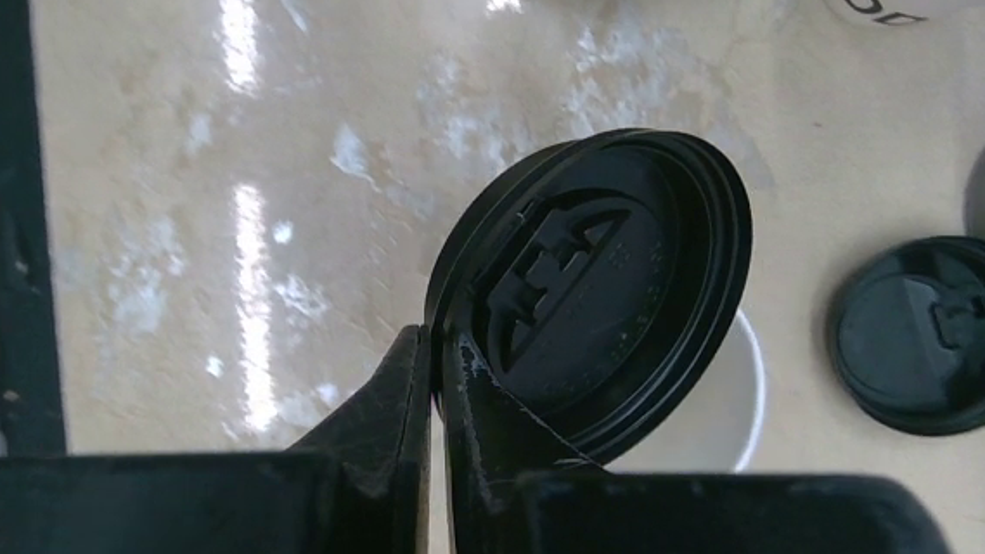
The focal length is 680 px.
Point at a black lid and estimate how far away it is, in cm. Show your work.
Position in the image: (906, 328)
Edges: (907, 244), (907, 430)
Span in pixels = 430 - 244 = 186 px
Real span ≈ 8.6 cm
Depth = focal length × real span / span in pixels = 680 × 8.6 / 186 = 31.4 cm
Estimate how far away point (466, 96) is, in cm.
31.3
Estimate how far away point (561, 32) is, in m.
0.312
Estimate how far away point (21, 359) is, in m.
0.315
